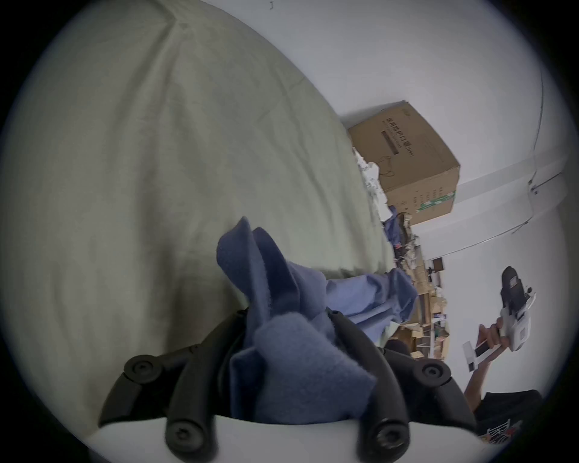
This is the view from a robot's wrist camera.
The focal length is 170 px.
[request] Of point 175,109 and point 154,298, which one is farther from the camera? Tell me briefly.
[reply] Of the two, point 154,298 and point 175,109, the farther is point 175,109.
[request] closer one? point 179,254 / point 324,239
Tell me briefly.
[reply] Of point 179,254 and point 324,239, the camera is closer to point 179,254.
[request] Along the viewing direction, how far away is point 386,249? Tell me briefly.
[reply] Looking through the camera, point 386,249 is about 62.4 cm away.
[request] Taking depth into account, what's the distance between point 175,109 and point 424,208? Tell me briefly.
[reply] The distance separating point 175,109 and point 424,208 is roughly 113.9 cm.
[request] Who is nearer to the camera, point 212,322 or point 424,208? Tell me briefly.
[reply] Of the two, point 212,322 and point 424,208, the one nearest the camera is point 212,322.
